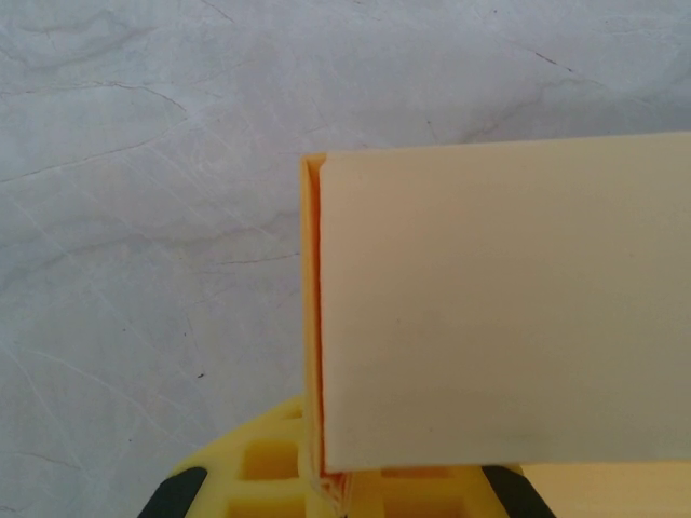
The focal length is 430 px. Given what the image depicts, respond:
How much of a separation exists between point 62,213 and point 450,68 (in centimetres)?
17.8

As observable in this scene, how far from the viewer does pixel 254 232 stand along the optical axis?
16.6 cm

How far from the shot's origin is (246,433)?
72 mm

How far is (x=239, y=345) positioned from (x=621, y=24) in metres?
0.21

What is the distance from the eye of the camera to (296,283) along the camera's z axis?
15.7cm

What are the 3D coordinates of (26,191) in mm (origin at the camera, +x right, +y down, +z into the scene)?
(-136, -30, 183)

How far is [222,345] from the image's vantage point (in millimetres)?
152

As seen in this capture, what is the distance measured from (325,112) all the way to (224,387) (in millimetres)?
119

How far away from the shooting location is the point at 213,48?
0.20 metres

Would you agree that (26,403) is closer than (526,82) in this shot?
Yes

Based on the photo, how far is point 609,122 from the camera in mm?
168

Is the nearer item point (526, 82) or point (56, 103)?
point (526, 82)

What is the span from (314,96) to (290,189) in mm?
47

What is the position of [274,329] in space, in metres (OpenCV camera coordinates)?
(-0.023, 0.025, 0.152)

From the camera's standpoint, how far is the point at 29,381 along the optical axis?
6.06 inches

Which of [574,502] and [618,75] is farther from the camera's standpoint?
[618,75]

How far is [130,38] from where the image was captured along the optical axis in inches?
8.23

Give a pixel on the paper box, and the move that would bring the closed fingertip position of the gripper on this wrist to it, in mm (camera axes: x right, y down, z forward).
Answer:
(497, 313), offset (19, -29, -40)
